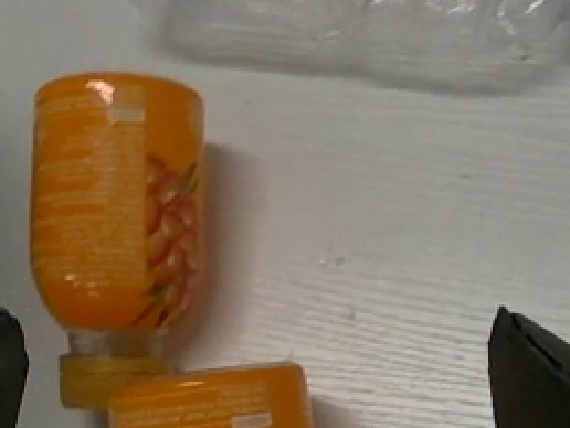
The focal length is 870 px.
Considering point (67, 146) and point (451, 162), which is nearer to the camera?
point (67, 146)

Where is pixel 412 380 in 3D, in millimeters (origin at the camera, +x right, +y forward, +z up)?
(46, 309, -60)

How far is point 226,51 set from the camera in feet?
1.26

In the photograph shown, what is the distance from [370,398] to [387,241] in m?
0.06

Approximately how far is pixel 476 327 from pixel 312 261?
6.7 cm

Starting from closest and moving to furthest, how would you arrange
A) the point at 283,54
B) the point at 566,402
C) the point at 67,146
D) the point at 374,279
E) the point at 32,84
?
the point at 566,402, the point at 67,146, the point at 374,279, the point at 283,54, the point at 32,84

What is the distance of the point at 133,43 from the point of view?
400 millimetres

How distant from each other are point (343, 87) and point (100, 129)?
4.35 inches

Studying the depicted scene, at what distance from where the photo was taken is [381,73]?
36.0cm

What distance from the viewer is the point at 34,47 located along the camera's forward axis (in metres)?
0.41

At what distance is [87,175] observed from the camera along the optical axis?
297 millimetres

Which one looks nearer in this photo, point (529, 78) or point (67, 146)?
point (67, 146)

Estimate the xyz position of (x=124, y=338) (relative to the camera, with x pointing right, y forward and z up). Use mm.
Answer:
(-56, 304, -44)

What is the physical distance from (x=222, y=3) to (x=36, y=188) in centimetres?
13.1

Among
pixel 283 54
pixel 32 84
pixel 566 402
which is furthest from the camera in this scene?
pixel 32 84

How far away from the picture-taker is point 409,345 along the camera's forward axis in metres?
0.31

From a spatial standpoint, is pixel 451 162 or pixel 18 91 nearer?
pixel 451 162

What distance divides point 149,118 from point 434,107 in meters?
0.12

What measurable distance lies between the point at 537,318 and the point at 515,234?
3.3 cm

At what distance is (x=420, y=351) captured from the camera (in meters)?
0.31

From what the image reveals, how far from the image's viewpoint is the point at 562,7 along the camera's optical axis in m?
0.32

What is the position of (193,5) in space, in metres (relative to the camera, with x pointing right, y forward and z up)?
(-0.041, 0.388, 0.093)

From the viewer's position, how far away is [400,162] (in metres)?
0.34
